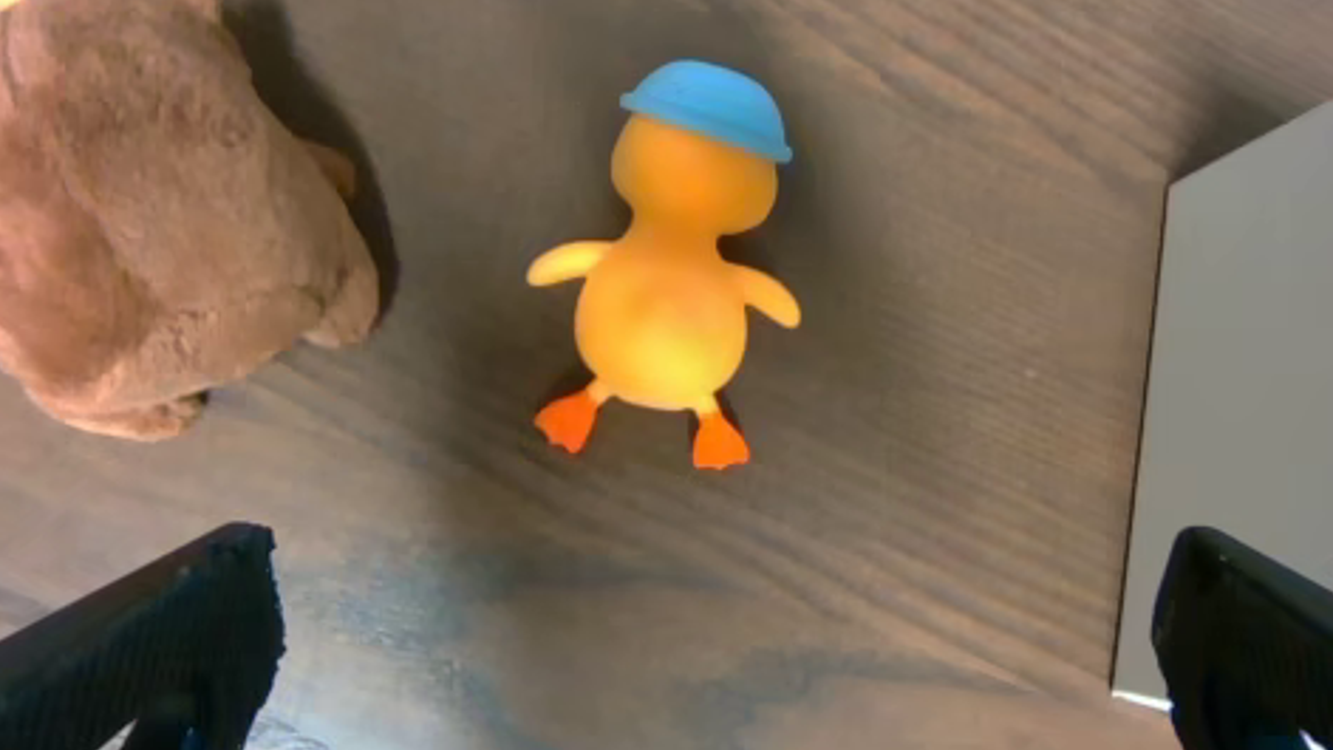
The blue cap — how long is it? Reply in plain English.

The overall length of the blue cap works out to 4.2 cm.

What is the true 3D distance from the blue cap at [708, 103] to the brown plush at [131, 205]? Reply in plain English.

The vector from the blue cap to the brown plush has a length of 14.5 cm.

